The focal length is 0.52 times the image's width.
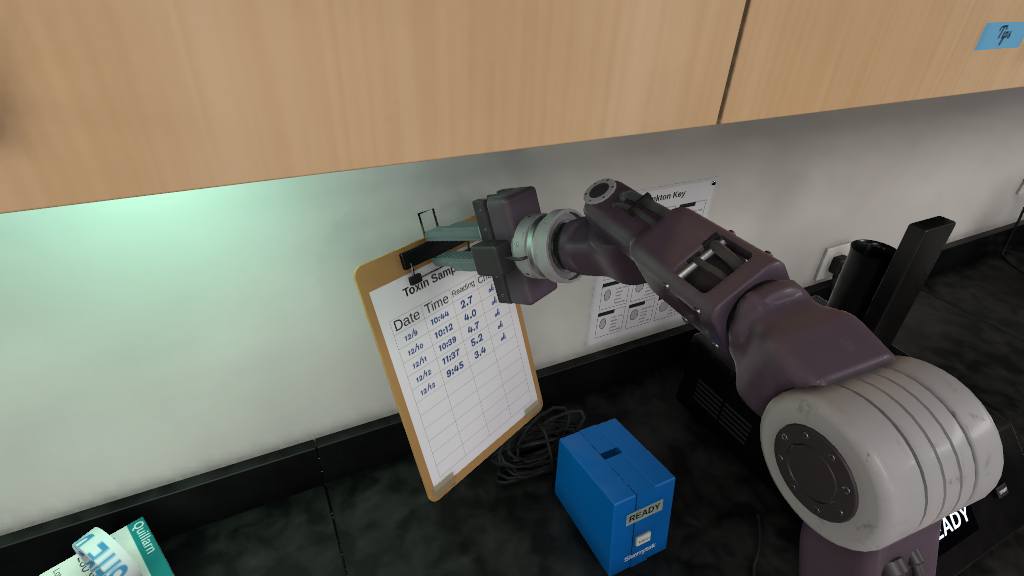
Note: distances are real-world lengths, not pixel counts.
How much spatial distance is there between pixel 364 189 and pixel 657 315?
62.3 centimetres

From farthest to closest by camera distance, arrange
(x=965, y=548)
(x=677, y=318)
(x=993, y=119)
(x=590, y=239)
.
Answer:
(x=993, y=119) > (x=677, y=318) > (x=965, y=548) > (x=590, y=239)

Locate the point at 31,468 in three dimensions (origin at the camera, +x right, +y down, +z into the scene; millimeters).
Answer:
(-570, 214, 641)

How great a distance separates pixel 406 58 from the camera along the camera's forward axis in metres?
0.266

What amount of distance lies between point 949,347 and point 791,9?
1.198 m

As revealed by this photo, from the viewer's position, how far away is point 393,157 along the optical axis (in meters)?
0.288

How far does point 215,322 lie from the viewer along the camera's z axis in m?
0.652

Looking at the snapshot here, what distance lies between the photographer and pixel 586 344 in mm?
987

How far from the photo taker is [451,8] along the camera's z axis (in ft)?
0.865

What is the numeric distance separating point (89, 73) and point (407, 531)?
2.348ft

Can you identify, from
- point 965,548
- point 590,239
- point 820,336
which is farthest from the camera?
point 965,548

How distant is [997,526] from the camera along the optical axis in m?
0.752

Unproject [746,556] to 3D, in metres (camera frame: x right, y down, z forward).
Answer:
(0.334, 0.382, 0.770)

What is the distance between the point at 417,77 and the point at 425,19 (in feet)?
0.088

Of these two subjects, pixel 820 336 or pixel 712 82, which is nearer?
pixel 820 336

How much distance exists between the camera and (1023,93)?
1.238 m

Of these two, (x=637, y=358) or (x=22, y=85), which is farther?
(x=637, y=358)

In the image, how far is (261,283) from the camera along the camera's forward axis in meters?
0.653

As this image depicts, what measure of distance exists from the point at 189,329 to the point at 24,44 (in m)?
0.503

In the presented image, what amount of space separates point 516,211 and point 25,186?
0.359 m

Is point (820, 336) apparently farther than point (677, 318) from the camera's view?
No

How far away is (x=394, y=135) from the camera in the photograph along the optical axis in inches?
11.13

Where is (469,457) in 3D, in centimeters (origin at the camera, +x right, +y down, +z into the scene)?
(-5.6, 22.4, 71.3)
